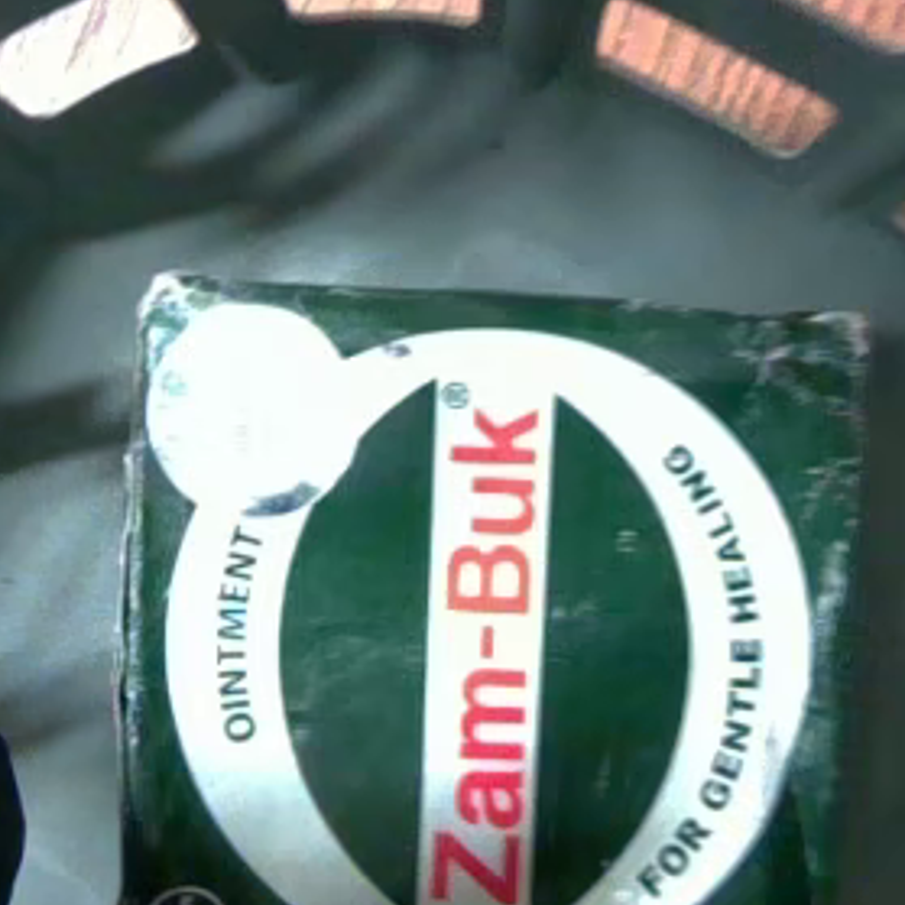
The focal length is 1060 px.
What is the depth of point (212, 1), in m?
0.090
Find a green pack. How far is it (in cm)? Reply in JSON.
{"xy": [494, 533], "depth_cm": 9.2}
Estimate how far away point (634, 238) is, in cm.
10.8
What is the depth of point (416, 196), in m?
0.109
